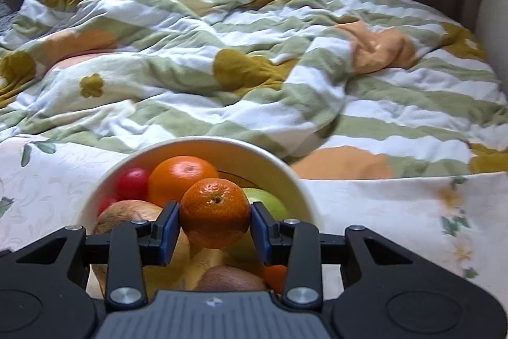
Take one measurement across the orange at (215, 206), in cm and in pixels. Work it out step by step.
Physical size ≈ 3.2 cm
Endpoints: (215, 178), (215, 248)
Size in the image = 248 - 178 = 70 px
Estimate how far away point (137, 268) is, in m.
0.069
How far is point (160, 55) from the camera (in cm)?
68.1
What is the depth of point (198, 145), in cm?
26.0
